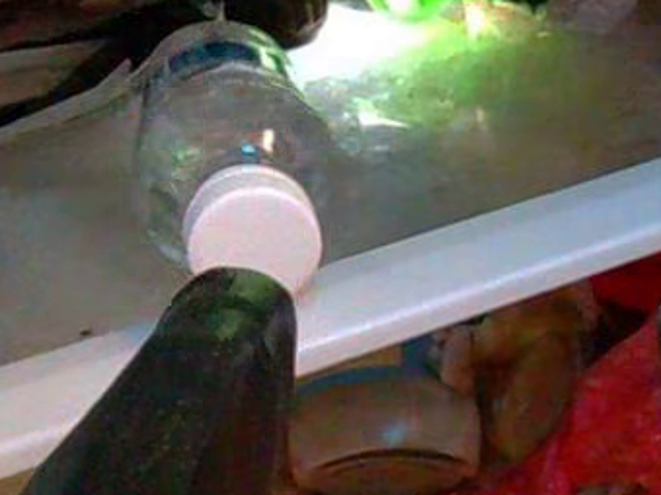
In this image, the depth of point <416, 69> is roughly 37.5 cm.
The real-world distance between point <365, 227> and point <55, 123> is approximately 18.2 cm.
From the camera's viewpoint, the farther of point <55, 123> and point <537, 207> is point <55, 123>.
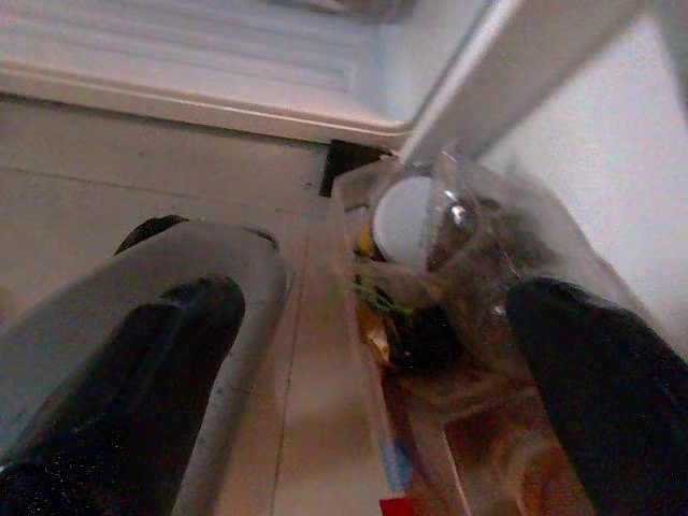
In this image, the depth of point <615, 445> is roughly 7.0 cm.
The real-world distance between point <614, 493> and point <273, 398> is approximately 45.8 cm.
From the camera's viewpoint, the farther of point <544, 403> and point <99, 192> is point <99, 192>.
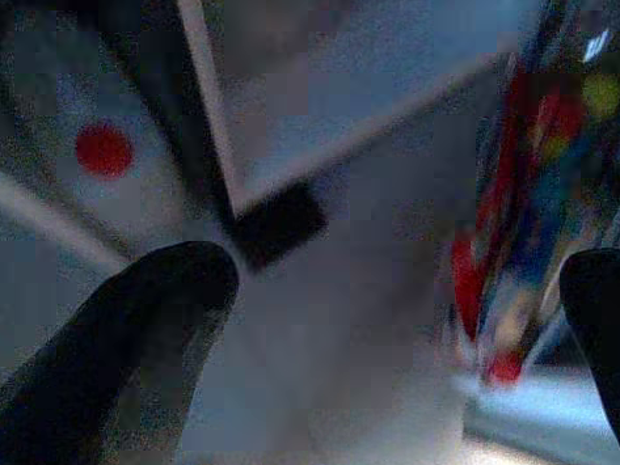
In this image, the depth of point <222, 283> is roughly 10.1 cm.
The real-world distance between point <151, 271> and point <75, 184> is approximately 46.0 cm.
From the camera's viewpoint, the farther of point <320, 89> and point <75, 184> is point <320, 89>.
